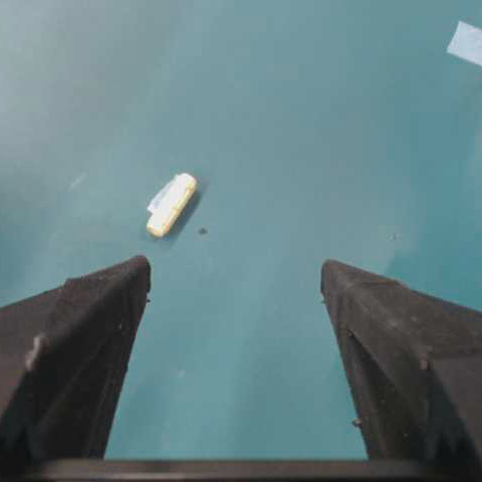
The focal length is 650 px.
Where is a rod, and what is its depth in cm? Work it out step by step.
Pixel: (172, 206)
Endpoints: (149, 232), (188, 174)
Span in the image = sqrt((188 - 149)^2 + (232 - 174)^2) = 70 px
True span ≈ 2.7 cm
Distance from the camera = focal length * true span / span in the image = 650 * 2.7 / 70 = 25.1 cm
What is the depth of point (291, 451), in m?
0.226
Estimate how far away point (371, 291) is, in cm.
12.0
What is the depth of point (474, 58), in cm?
29.5
